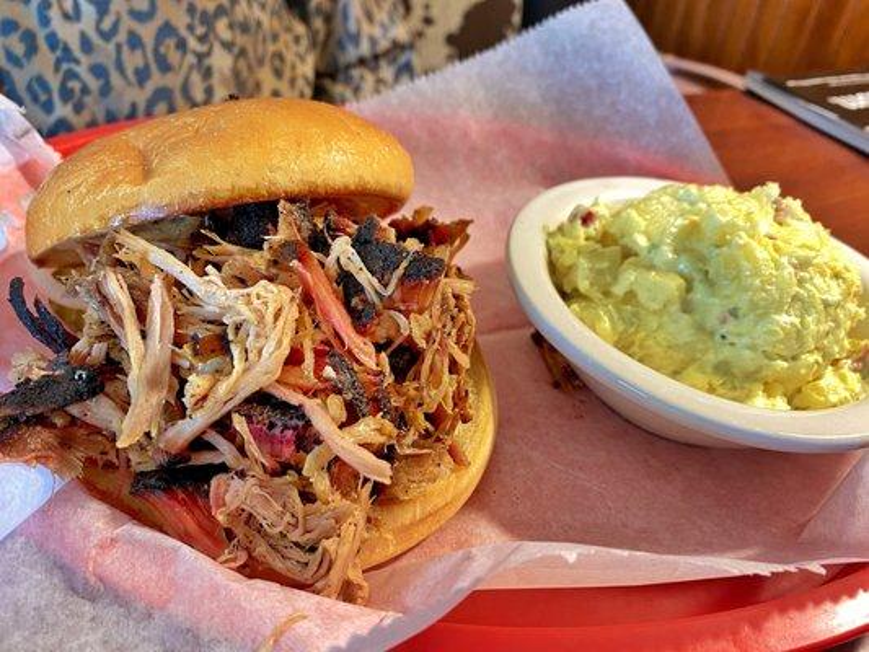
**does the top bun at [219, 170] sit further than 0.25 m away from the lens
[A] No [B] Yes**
B

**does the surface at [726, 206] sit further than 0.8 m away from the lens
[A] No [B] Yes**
A

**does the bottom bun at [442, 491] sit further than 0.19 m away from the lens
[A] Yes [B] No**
A

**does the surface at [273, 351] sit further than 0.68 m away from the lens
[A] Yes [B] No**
B

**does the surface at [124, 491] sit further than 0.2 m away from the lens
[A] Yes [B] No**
A

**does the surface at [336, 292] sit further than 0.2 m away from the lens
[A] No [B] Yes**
B

